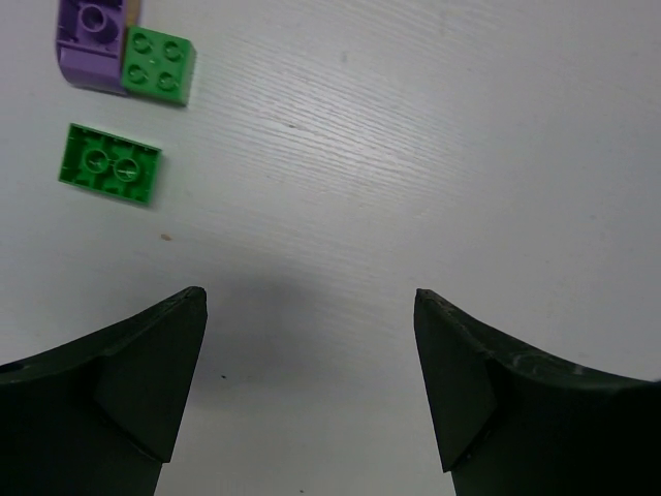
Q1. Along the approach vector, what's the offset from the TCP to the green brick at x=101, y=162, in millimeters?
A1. 95 mm.

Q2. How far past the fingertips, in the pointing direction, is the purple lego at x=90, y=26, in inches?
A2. 5.6 in.

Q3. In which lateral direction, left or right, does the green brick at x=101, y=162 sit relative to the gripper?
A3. Left.

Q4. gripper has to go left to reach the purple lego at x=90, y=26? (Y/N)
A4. Y.

